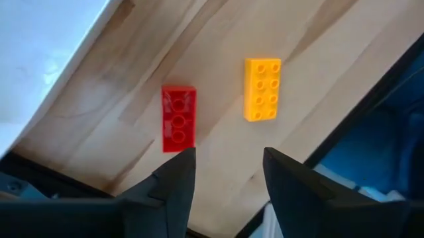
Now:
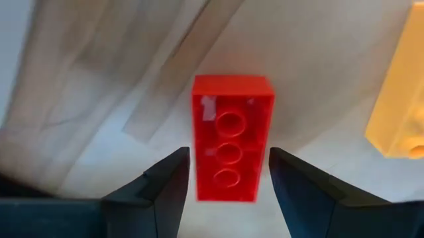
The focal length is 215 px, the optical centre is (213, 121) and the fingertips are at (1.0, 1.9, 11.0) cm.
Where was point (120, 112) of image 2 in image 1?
[118, 107]
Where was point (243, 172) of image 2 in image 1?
[186, 133]
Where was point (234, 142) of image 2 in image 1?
[180, 115]
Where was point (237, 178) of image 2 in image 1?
[183, 136]
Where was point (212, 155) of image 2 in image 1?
[172, 122]
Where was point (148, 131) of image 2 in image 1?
[134, 119]
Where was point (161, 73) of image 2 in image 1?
[144, 85]
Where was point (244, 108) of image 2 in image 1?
[185, 97]
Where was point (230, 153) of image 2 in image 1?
[180, 121]
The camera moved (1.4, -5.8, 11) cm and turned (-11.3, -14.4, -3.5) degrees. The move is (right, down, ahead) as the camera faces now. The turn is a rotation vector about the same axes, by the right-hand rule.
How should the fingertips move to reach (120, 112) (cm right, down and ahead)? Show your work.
In image 1: (118, 107)
Lens distortion: small
Without the rotation = (118, 107) rotated by (11.3, 14.4, 3.5) degrees = (178, 62)
Parallax in x = 178 - 120 = 58 px
Pixels from centre = 178 - 213 = -35 px
Depth = (focal length · move right - pixels from centre · move ahead) / parallax = (215 · 1.4 - (-35) · 11) / 58 = (301 - (-385)) / 58 = 686 / 58 = 11.8 cm
Right of the camera = (x - centre x) · depth / focal length = (120 - 213) · 11.8 / 215 = -5.1 cm
Down from the camera = (y - centre y) · depth / focal length = (112 - 121) · 11.8 / 215 = -0.5 cm
Offset = (right, down, depth) - fingertips = (-5.1, -0.5, 11.8) - (1.0, 1.9, 11.0) = (-6.1, -2.4, 0.8) cm
Between the fingers? no
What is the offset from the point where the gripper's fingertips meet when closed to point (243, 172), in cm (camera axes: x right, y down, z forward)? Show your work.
In image 1: (186, 133)
Lens distortion: small
Without the rotation = (186, 133) rotated by (11.3, 14.4, 3.5) degrees = (241, 90)
Parallax in y = 90 - 172 = -82 px
Pixels from centre = 90 - 121 = -31 px
Depth = (focal length · move down - pixels from centre · move ahead) / parallax = (215 · (-5.8) - (-31) · 11) / (-82) = (-1247 - (-341)) / (-82) = -906 / (-82) = 11.0 cm
Right of the camera = (x - centre x) · depth / focal length = (243 - 213) · 11.0 / 215 = 1.5 cm
Down from the camera = (y - centre y) · depth / focal length = (172 - 121) · 11.0 / 215 = 2.6 cm
Offset = (right, down, depth) - fingertips = (1.5, 2.6, 11.0) - (1.0, 1.9, 11.0) = (0.5, 0.7, 0.0) cm
Between the fingers? yes
